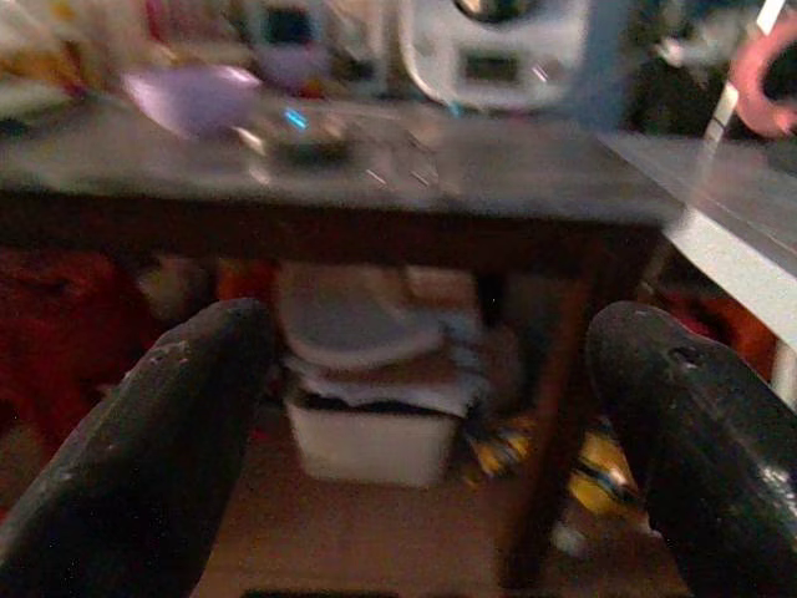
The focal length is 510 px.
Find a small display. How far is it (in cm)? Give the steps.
Location: (482, 67)
Edges: (463, 66), (519, 70)
Size in the image = √((519 − 463)² + (70 − 66)²) = 56 px
Real size ≈ 8.9 cm
Distance from the camera = focal length × real size ÷ size in the image = 510 × 8.9 ÷ 56 = 81.1 cm
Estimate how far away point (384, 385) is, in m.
0.922
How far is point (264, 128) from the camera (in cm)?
56.4
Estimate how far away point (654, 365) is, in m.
0.081
